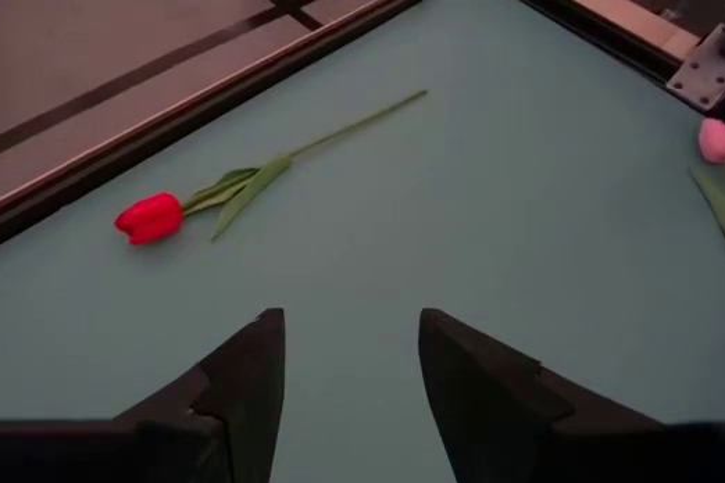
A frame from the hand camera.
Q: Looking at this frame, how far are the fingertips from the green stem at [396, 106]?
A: 38.8 cm
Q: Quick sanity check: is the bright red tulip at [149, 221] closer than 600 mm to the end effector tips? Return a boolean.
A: true
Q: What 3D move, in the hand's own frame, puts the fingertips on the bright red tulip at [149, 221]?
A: left: 13.2 cm, down: 3.5 cm and forward: 22.2 cm
